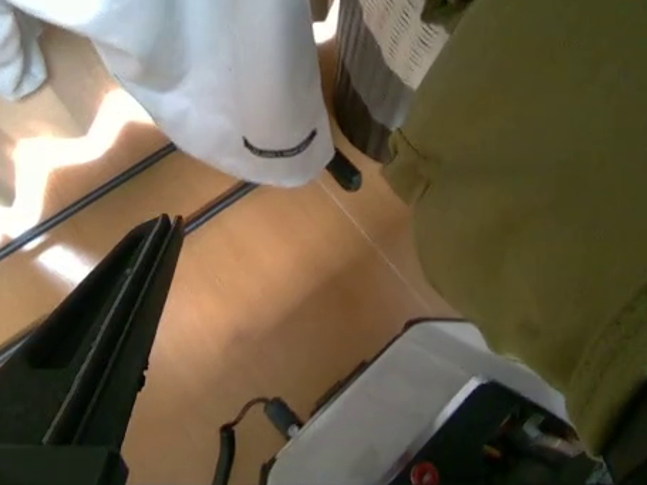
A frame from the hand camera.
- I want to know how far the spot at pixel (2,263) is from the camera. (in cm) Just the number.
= 79.6
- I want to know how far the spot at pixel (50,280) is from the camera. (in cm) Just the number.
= 79.5
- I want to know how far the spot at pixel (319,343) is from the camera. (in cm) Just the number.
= 81.1
